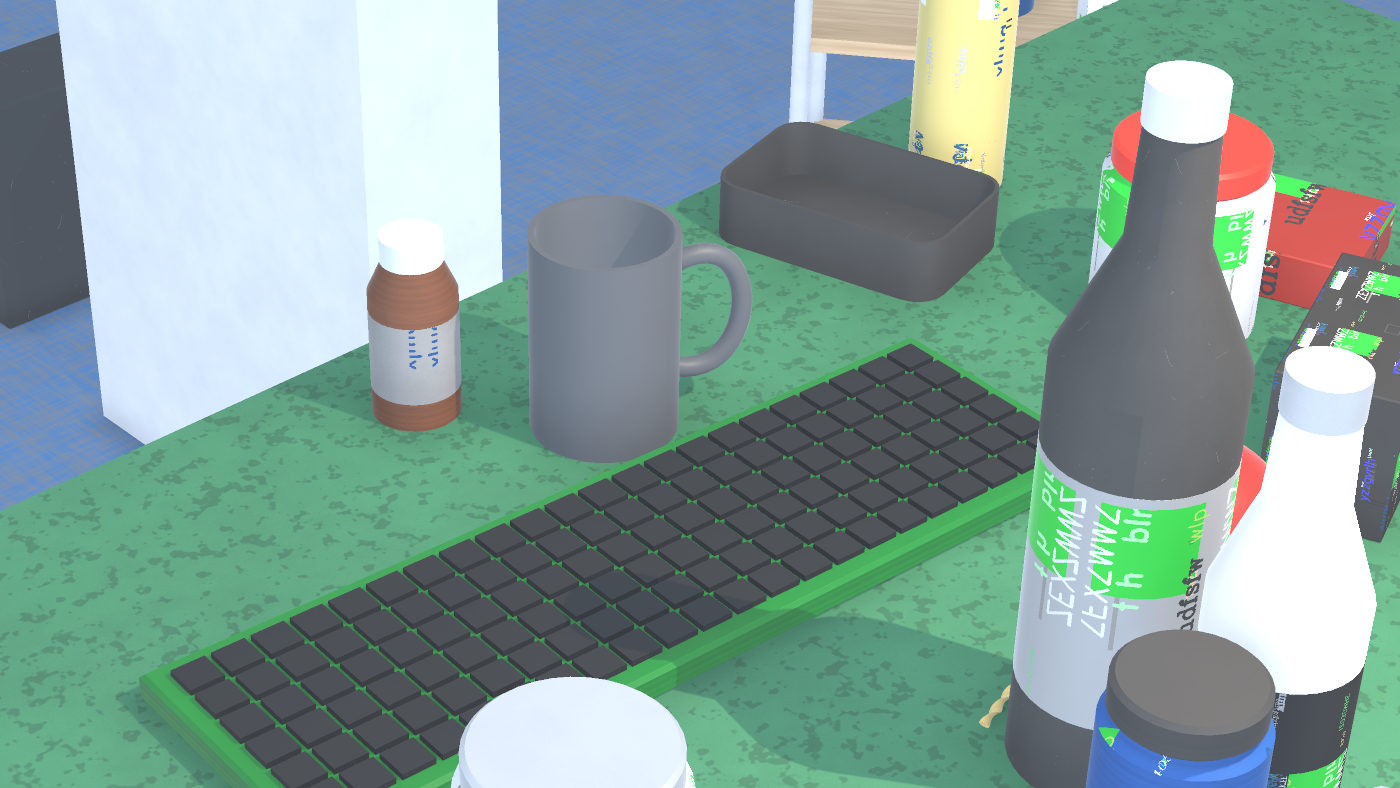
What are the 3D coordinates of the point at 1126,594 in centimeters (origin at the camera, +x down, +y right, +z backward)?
(7.5, 15.9, -99.9)

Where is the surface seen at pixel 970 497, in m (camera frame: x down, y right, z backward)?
(0.047, 0.122, -1.209)

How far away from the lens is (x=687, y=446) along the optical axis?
1.235 metres

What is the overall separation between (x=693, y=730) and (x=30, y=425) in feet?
5.803

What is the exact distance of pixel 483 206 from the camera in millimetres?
2339

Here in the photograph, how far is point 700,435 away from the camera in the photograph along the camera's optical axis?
49.16 inches

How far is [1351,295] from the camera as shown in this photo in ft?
4.101

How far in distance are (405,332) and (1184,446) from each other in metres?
0.419

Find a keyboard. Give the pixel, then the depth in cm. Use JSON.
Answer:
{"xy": [614, 577], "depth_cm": 114.9}

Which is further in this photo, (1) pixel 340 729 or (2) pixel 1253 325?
(2) pixel 1253 325

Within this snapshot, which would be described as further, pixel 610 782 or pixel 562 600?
pixel 562 600

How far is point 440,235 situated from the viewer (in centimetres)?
123.7

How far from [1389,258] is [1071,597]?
503mm

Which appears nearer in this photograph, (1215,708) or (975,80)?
(1215,708)

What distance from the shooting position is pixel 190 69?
7.731 ft

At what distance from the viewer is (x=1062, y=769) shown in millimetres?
1052

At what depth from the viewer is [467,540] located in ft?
3.837

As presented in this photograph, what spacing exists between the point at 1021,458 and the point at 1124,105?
41.2 cm
